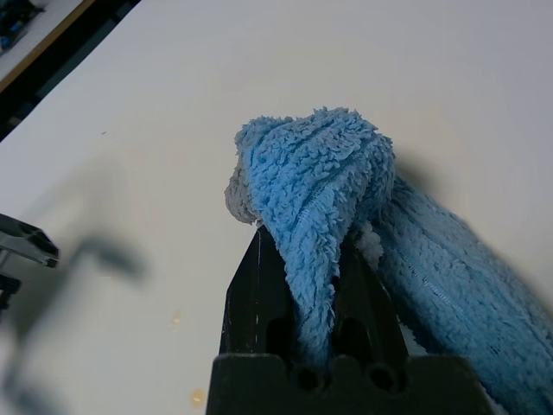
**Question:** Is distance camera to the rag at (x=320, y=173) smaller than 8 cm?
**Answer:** Nope

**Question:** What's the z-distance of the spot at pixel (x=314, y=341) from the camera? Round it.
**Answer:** 8 cm

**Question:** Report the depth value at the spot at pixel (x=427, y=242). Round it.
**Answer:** 11 cm

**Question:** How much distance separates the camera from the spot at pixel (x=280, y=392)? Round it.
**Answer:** 6 cm

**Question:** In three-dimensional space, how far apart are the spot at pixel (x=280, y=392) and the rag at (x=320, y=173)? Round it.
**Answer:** 6 cm

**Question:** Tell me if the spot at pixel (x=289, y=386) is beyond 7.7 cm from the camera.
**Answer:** Nope

